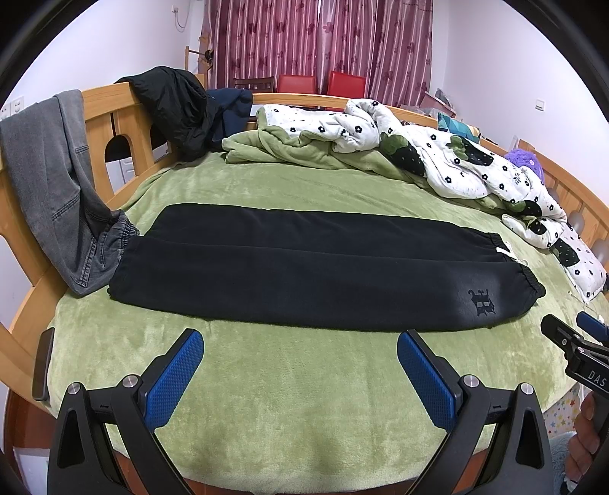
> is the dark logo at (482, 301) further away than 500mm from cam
No
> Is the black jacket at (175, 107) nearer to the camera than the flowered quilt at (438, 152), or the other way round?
black jacket
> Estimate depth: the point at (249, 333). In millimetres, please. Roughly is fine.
306
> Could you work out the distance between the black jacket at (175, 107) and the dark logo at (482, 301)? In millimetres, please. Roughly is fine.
1015
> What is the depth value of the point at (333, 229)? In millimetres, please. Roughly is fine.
497
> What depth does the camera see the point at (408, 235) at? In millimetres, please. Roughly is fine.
501
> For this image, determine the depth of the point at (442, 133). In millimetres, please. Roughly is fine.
725
